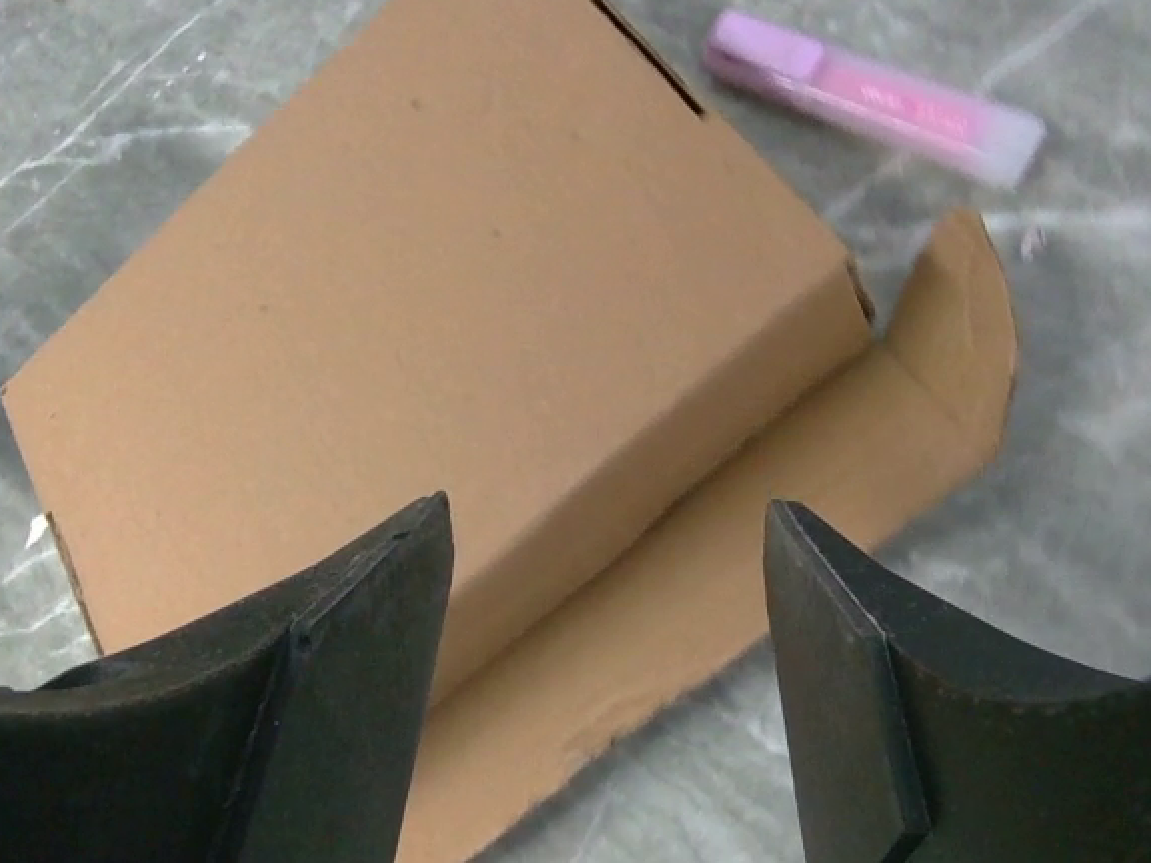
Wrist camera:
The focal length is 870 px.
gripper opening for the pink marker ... 2.2 centimeters
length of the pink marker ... 11.4 centimeters
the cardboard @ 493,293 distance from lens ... 25.5 centimeters
